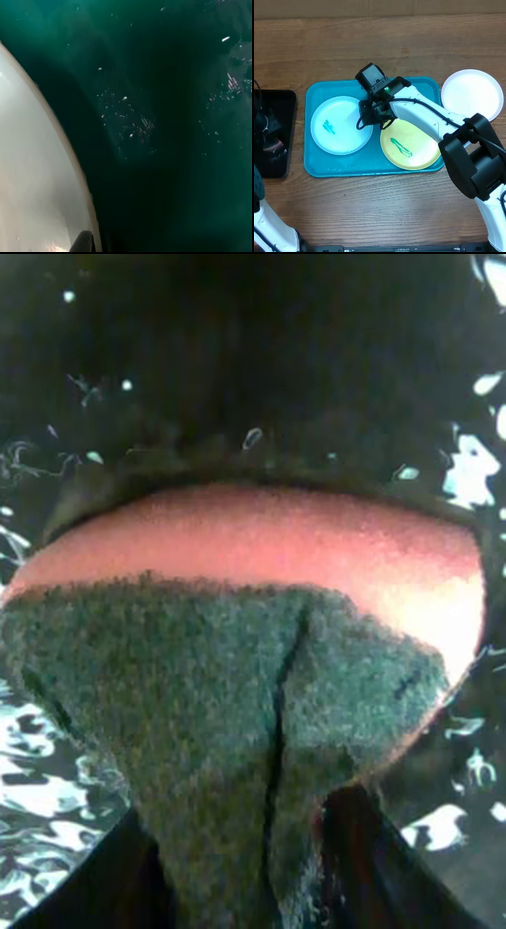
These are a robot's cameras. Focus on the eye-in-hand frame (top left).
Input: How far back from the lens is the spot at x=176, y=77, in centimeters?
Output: About 9.0 cm from the camera.
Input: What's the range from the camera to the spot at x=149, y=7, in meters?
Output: Maybe 0.089 m.
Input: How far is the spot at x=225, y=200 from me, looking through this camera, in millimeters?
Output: The spot at x=225, y=200 sits about 93 mm away.
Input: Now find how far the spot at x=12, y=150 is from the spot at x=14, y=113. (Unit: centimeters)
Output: The distance is about 1.3 cm.
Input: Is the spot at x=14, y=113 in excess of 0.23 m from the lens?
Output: nope
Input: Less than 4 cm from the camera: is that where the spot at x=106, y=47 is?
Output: nope
